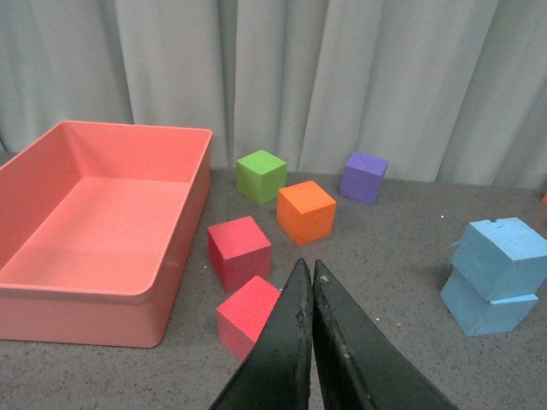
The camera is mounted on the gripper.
Estimate how far from the lens the surface at x=267, y=38 is. Use centimeters. Round it.
51 cm.

Between the surface at x=308, y=144 and the surface at x=210, y=230, what's closest to the camera?
The surface at x=210, y=230.

Find the distance between the surface at x=192, y=301 and the camera. Use centimeters. Round it.
40 cm.

Camera-to-surface at x=338, y=32 range? Use centimeters. Round it.
50 cm.

How far back from the lens is the surface at x=44, y=318? Use centimeters. Round it.
31 cm.

What is the distance between the camera and the surface at x=47, y=279? Use centimeters. Round it.
41 cm.

